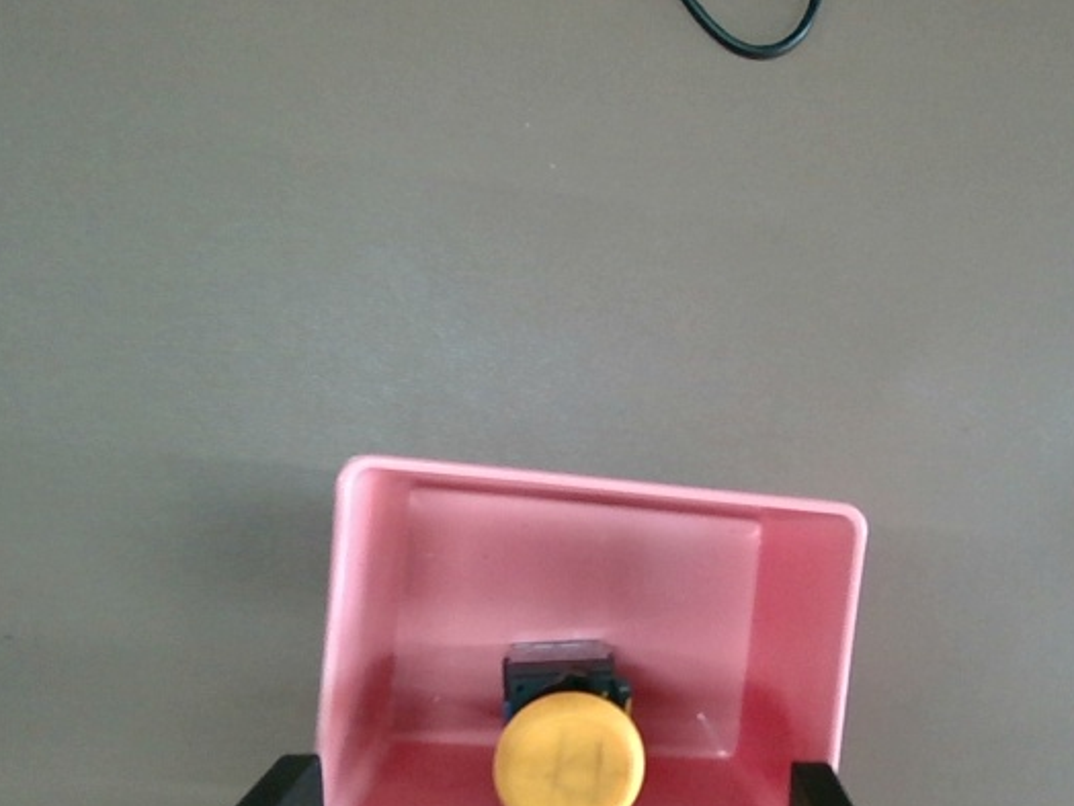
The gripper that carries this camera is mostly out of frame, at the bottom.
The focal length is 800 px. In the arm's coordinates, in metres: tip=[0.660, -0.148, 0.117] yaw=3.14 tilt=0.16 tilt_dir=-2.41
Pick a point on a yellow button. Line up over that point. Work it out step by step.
Yellow button: at (572, 759)
Where the gripper would land: (554, 719)
Error right in the picture ≈ 0.004 m
Error up in the picture ≈ -0.010 m
Picture right, in the arm's axes = (cos(yaw), sin(yaw)) = (cos(3.14), sin(3.14)) = (-1.000, 0.002)
Picture up, in the arm's axes = (-sin(yaw), cos(yaw)) = (-0.002, -1.000)
Move = error right × picture right + error up × picture up = 0.004 × (-1.000, 0.002) + (-0.010) × (-0.002, -1.000) = (-0.004, 0.010) m
New position = tip + move = (0.660, -0.148) + (-0.004, 0.010) = (0.656, -0.138) m
Distance to move = √((-0.004)² + 0.010²) = 0.011 m
Lined up to begin with (within 0.02 m)? 0.011 < 0.02, so yes
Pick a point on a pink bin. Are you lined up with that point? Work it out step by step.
Pink bin: at (722, 591)
Where the gripper would land: (554, 719)
Error right in the picture ≈ 0.065 m
Error up in the picture ≈ 0.021 m
Picture right, in the arm's axes = (cos(yaw), sin(yaw)) = (cos(3.14), sin(3.14)) = (-1.000, 0.002)
Picture up, in the arm's axes = (-sin(yaw), cos(yaw)) = (-0.002, -1.000)
Move = error right × picture right + error up × picture up = 0.065 × (-1.000, 0.002) + 0.021 × (-0.002, -1.000) = (-0.065, -0.021) m
New position = tip + move = (0.660, -0.148) + (-0.065, -0.021) = (0.595, -0.169) m
Distance to move = √((-0.065)² + (-0.021)²) = 0.068 m
Lined up (within 0.02 m)? 0.068 ≥ 0.02, so no
